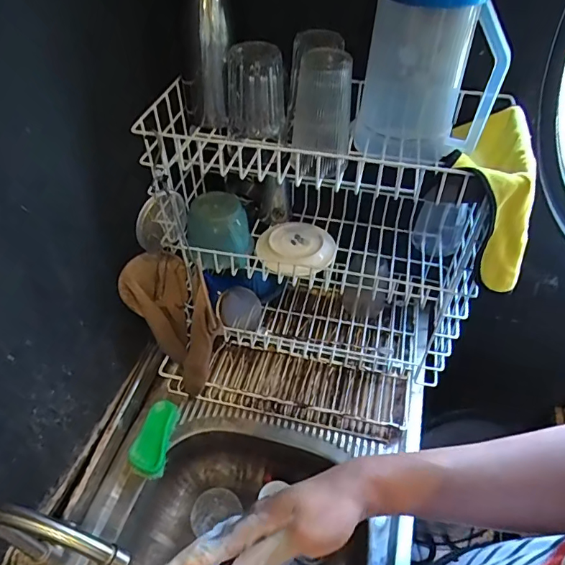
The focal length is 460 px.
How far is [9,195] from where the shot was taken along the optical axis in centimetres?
47.1

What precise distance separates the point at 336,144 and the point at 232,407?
47.8cm

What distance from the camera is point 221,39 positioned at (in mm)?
641

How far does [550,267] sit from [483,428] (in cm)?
44.1

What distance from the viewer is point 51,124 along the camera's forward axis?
1.708 feet

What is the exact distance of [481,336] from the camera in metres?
1.002

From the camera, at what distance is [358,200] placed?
0.791 m

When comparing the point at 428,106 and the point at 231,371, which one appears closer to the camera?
the point at 428,106

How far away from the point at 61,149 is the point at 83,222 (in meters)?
0.091

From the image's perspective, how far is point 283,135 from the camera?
65.5cm

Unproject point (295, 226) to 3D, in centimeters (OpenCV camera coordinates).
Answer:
(2.3, -9.6, 80.0)

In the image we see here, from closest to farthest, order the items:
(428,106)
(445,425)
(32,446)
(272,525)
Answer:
(272,525), (32,446), (428,106), (445,425)

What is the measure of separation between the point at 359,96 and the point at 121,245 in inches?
16.53

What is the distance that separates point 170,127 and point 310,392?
50.2cm

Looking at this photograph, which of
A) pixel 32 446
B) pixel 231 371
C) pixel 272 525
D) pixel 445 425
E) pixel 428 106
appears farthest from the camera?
pixel 445 425

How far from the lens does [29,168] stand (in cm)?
48.9

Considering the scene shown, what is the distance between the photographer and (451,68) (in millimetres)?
607

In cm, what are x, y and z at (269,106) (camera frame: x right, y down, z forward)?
(-1.8, -23.3, 61.4)

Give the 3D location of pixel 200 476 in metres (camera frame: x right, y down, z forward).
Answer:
(-0.151, 0.356, 0.850)

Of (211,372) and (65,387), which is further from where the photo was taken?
(211,372)

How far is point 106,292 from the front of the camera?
26.66 inches

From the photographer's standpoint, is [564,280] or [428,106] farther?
[564,280]

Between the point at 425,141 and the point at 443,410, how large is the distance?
71.3cm
